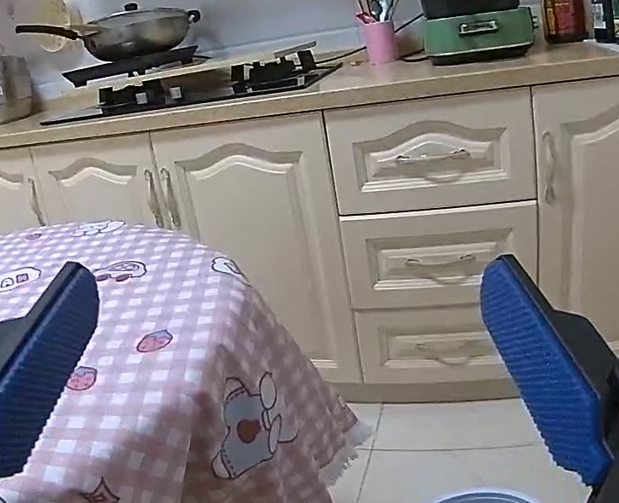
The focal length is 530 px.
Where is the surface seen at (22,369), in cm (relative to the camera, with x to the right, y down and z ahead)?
(-4.7, 2.2, 7.8)

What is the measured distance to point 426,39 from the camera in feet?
3.455

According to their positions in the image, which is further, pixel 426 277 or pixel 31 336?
pixel 426 277

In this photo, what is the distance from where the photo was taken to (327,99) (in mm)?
980

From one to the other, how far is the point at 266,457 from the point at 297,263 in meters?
0.763

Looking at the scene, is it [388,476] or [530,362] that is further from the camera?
[388,476]

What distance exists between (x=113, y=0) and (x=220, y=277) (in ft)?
4.976

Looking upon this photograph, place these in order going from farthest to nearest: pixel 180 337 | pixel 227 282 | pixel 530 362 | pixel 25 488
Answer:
pixel 227 282
pixel 180 337
pixel 25 488
pixel 530 362

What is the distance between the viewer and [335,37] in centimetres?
144.8

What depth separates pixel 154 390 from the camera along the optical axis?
33.8 cm

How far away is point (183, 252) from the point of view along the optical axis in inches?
22.01

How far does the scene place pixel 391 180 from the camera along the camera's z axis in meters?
1.023

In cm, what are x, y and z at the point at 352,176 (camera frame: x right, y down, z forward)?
(8.6, -14.9, 103.9)

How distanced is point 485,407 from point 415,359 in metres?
0.228

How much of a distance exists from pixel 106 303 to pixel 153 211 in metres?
0.775

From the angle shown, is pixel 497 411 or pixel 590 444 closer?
pixel 590 444

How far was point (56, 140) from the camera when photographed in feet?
3.949

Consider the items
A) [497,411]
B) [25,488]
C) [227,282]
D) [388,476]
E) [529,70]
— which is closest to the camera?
[25,488]

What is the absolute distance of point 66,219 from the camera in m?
1.307

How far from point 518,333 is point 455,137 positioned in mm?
910

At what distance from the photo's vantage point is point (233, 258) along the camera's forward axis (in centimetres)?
120.4

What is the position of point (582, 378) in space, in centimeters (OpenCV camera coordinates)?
(4.5, 2.4, 7.8)

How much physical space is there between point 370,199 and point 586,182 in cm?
43.6
